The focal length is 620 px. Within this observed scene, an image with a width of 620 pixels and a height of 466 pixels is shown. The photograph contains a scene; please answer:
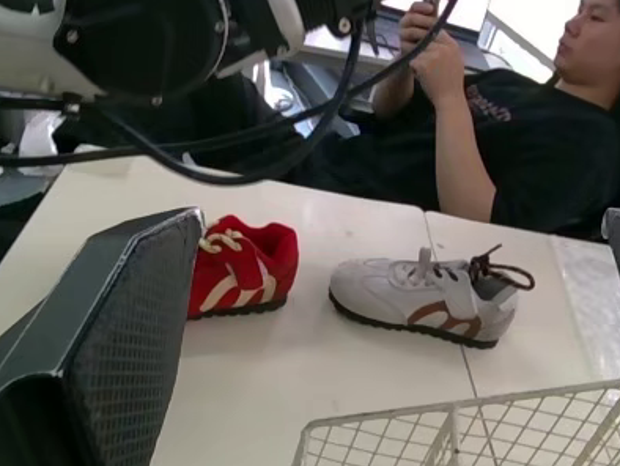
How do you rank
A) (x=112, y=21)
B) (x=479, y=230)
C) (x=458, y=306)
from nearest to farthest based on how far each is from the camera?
(x=112, y=21) → (x=458, y=306) → (x=479, y=230)

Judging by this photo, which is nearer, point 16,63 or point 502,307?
point 16,63

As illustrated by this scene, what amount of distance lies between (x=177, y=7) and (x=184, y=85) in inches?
1.28

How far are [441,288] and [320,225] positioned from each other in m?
0.176

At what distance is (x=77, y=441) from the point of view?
67 mm

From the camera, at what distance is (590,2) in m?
0.946

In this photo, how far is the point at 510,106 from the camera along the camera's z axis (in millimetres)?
978

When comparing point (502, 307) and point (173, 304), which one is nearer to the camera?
point (173, 304)

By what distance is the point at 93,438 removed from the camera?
68mm

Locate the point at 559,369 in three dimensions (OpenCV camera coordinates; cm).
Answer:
(23.1, 12.6, 55.7)

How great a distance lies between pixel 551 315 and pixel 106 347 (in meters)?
0.615

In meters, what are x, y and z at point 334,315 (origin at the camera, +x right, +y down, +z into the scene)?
(0.022, 0.072, 0.552)

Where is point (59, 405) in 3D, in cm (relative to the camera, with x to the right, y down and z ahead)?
(-2.5, 1.7, 6.4)

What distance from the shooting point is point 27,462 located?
0.065 m

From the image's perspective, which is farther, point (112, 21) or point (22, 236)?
point (22, 236)

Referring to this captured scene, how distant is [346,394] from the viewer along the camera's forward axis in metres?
0.481

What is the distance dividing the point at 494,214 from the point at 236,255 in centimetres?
52.2

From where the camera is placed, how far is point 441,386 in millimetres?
507

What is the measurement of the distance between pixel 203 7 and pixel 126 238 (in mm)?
190

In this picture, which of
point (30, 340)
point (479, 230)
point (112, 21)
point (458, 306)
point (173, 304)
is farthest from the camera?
point (479, 230)

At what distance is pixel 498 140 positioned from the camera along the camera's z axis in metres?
0.937

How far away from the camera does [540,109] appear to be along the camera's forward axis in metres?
0.955

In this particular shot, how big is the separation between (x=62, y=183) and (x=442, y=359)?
0.400 metres
